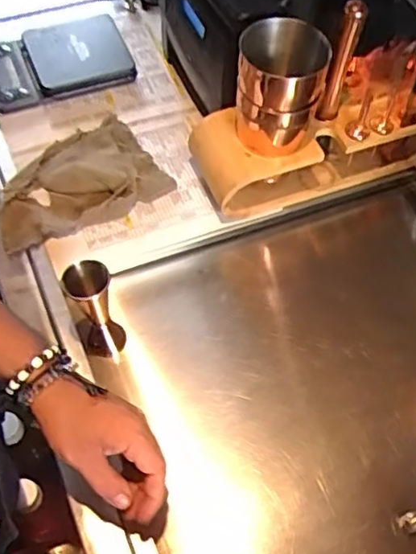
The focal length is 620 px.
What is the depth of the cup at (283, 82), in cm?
65.4
